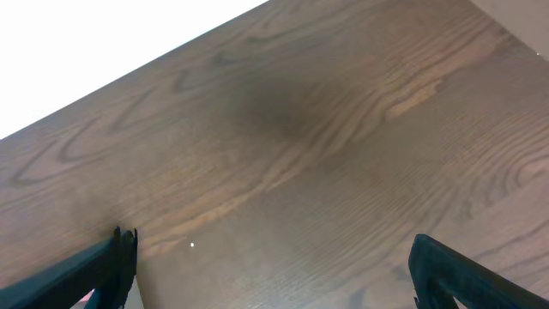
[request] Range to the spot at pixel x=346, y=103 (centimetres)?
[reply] Roughly 46.8 cm from the viewpoint.
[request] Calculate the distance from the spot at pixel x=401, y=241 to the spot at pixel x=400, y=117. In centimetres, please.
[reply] About 19.4 cm, straight-line.
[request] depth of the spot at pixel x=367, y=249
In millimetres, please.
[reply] Around 385 mm.
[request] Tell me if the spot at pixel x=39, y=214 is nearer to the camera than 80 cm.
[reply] yes
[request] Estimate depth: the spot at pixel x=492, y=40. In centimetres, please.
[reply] The spot at pixel x=492, y=40 sits about 47.7 cm away.
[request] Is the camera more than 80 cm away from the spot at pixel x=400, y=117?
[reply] no
